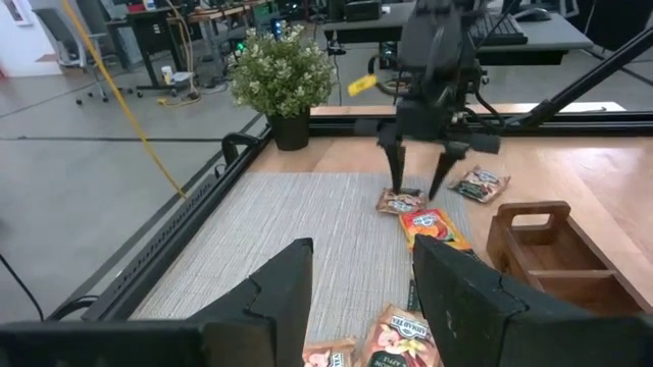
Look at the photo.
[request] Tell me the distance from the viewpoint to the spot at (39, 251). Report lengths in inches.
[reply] 72.3
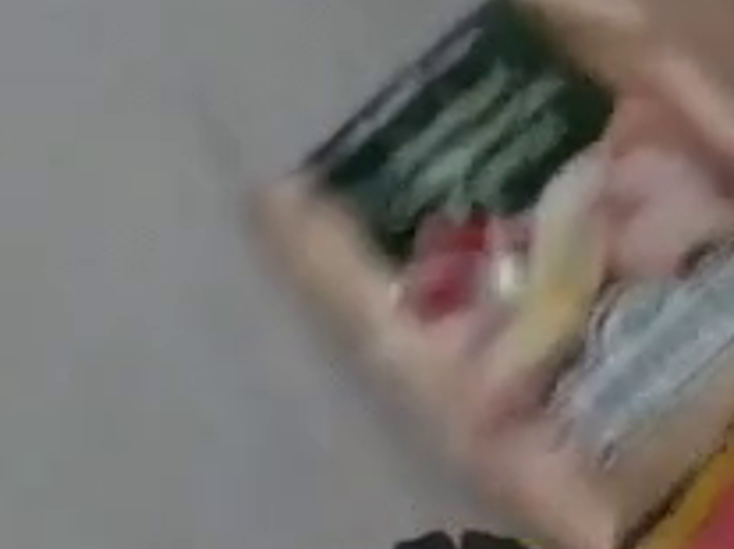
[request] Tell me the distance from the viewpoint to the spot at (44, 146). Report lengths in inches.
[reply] 7.3
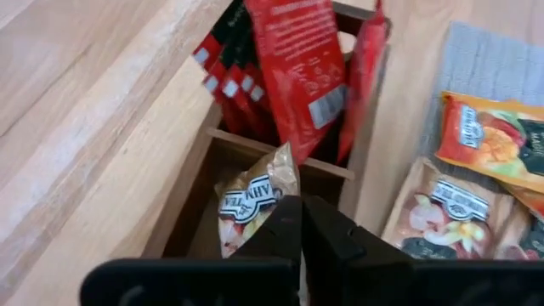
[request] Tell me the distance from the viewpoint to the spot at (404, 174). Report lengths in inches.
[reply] 6.7
